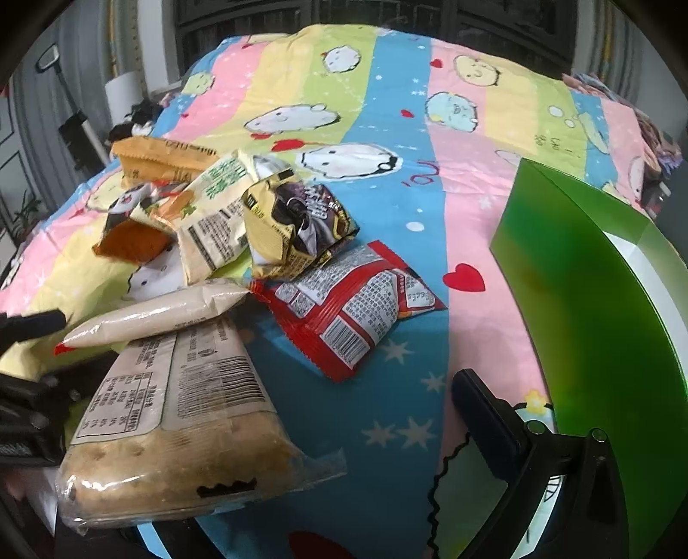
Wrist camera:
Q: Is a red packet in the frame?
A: Yes
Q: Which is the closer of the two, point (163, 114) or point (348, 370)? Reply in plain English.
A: point (348, 370)
